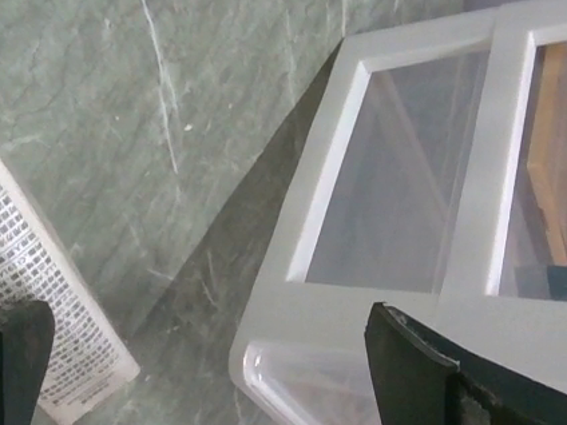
* **nearest pick (the surface at x=213, y=271, the surface at x=28, y=131):** The surface at x=28, y=131
* **depth of the surface at x=94, y=82:** 175 mm
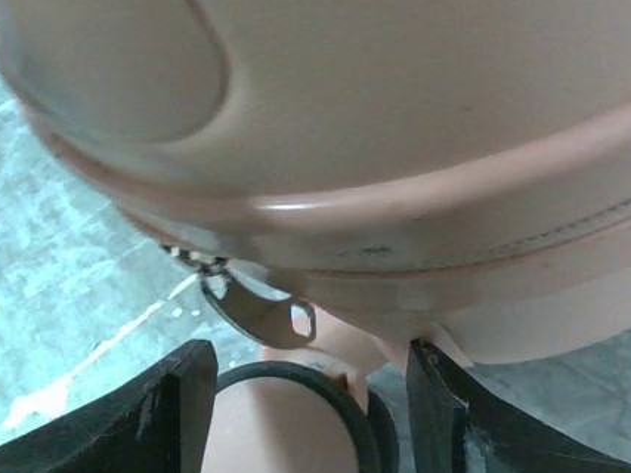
* **nearest pick (the surface at x=510, y=389, the surface at x=164, y=76):** The surface at x=164, y=76
* **depth of the surface at x=216, y=467:** 154 mm
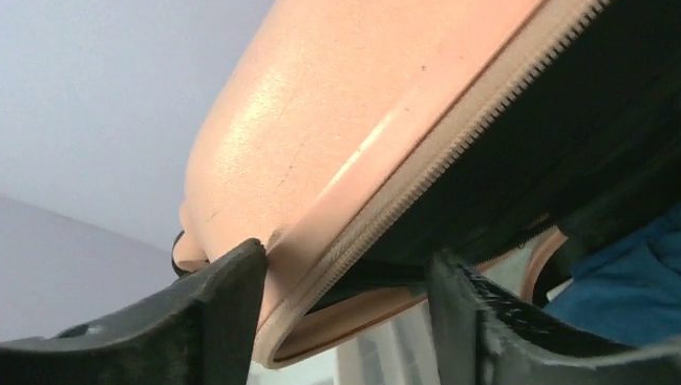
* **nearest pick (the surface at x=325, y=171, the surface at x=230, y=207):** The surface at x=325, y=171
* **depth of the surface at x=246, y=145:** 175 mm
